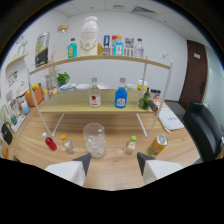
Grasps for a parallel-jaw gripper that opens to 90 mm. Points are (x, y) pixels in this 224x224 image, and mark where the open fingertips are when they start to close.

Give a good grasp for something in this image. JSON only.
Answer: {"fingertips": [[45, 144], [51, 133]]}

